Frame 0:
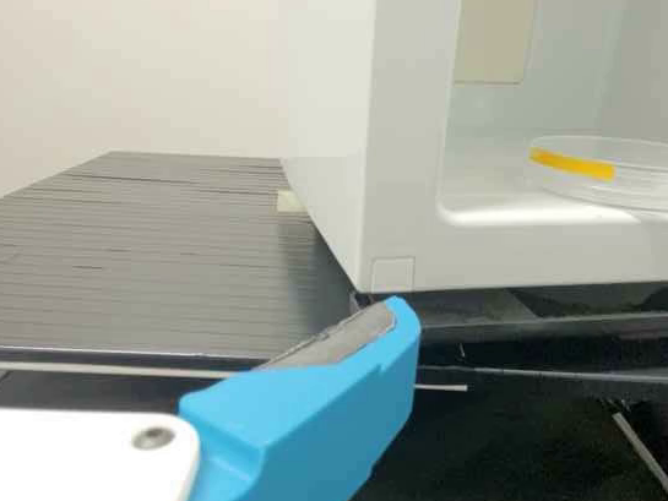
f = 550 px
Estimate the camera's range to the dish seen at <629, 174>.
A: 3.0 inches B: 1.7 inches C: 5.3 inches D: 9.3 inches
D
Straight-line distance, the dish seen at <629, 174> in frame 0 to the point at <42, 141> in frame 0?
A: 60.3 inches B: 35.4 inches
B
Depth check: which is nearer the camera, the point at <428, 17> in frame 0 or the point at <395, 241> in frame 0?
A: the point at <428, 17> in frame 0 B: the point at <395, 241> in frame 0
A
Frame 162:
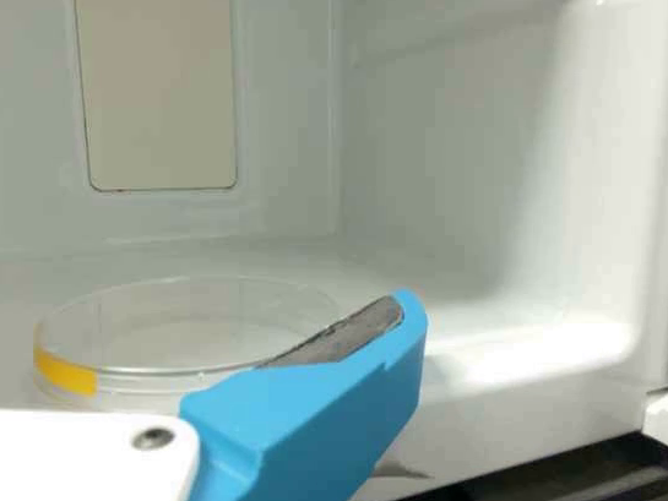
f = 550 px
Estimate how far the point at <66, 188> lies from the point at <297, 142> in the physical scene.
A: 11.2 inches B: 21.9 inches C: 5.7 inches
C
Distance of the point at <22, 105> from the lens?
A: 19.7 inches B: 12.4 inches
B
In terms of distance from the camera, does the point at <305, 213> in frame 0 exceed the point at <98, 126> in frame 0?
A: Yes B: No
B
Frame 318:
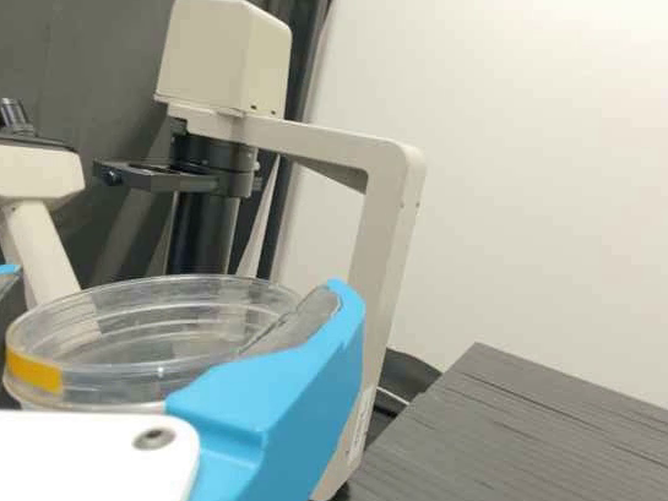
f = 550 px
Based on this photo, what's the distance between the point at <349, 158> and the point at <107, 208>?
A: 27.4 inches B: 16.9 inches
A
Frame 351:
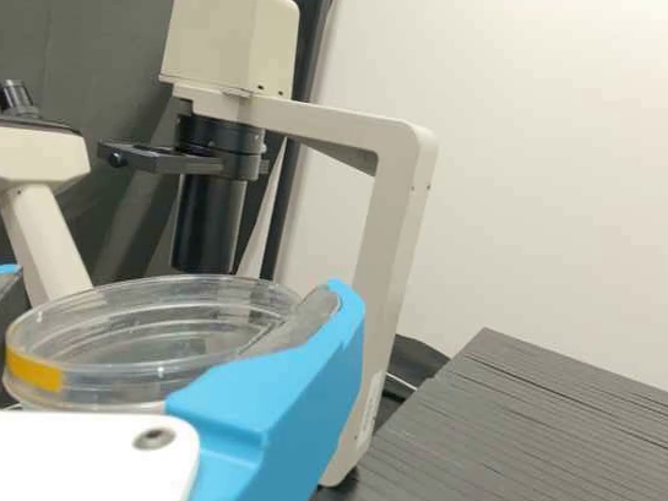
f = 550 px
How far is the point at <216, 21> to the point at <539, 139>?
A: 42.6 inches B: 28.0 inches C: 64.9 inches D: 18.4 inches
B
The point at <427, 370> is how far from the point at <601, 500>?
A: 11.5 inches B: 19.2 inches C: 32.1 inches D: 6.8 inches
B
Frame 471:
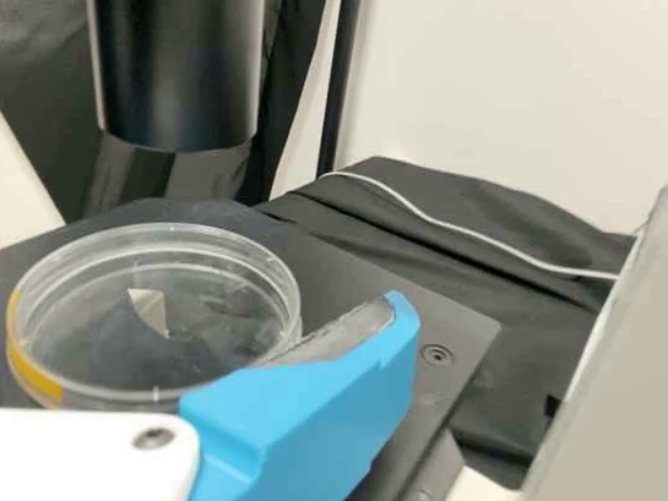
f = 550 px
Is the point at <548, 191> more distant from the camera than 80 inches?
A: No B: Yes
A
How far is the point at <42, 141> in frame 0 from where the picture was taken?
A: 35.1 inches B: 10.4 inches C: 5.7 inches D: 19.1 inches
A
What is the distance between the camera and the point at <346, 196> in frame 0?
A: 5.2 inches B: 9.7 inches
B
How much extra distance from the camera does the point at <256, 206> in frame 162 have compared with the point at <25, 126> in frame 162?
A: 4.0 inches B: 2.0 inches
B
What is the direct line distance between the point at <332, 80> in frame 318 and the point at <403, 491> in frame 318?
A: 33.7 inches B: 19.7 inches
A
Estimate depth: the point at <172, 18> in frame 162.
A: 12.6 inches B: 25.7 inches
A
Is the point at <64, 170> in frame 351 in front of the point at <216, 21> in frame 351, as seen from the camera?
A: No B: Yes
A
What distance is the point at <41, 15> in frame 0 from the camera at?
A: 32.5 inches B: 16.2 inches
A
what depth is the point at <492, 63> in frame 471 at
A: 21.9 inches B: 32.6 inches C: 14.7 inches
B
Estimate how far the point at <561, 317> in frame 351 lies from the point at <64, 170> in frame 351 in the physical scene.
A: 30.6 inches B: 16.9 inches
A
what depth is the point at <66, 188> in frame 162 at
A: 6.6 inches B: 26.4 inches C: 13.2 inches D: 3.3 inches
C
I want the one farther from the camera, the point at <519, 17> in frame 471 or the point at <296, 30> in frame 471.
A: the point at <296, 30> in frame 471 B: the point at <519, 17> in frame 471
A
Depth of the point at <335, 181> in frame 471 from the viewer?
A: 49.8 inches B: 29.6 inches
B
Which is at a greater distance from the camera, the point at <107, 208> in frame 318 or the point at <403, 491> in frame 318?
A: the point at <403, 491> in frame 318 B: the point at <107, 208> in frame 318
B
